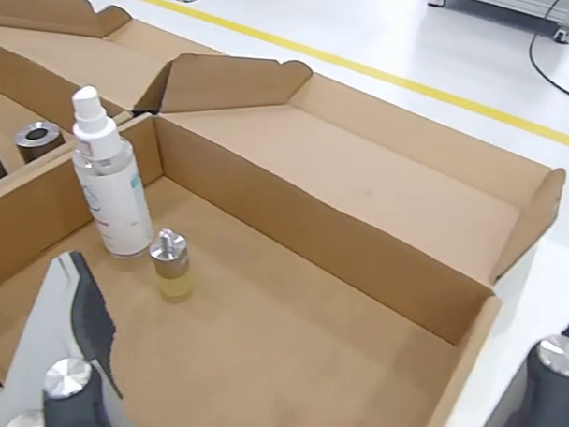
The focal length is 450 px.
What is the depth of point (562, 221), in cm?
139.6
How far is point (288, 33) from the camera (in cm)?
225.2
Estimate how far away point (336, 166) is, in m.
0.40
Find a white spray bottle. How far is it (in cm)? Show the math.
Pixel: (109, 189)
Endpoints: (77, 181), (136, 163)
Span in the image = sqrt((136 - 77)^2 + (181 - 163)^2) = 62 px
Physical span: about 4.1 cm
Depth = focal length * physical span / span in the image = 450 * 4.1 / 62 = 29.8 cm
